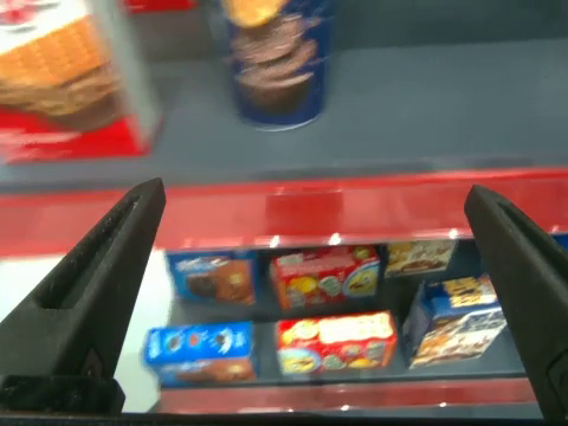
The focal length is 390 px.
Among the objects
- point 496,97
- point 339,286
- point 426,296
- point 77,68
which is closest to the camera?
point 77,68

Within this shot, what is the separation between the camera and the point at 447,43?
315mm

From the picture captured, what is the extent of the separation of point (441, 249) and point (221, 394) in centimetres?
37.6

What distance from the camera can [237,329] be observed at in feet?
1.603

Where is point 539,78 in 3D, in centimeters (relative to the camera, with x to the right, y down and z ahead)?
(18.5, -9.7, 27.8)

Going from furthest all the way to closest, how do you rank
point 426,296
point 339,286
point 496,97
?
point 339,286, point 426,296, point 496,97

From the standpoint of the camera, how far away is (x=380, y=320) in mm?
492

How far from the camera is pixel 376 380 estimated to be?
20.37 inches

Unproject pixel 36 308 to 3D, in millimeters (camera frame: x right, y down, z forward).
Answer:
(-50, 19, 77)

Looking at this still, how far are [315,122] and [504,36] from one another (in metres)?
0.191

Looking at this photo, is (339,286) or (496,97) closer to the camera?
(496,97)

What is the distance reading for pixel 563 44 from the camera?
1.003 ft

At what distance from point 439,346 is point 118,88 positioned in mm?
459

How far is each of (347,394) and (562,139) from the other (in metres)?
0.420

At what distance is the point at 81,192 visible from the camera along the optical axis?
24.0cm

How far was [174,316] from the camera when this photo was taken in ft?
1.952

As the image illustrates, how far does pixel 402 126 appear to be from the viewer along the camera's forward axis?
0.252 metres

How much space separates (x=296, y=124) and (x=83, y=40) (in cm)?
12.9

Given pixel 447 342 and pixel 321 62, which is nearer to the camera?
pixel 321 62

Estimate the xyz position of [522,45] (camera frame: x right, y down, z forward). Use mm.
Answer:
(190, -134, 307)

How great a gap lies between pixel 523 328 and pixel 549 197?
6.77 inches

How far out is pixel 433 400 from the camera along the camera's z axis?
53.1cm

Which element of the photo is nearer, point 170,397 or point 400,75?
point 400,75
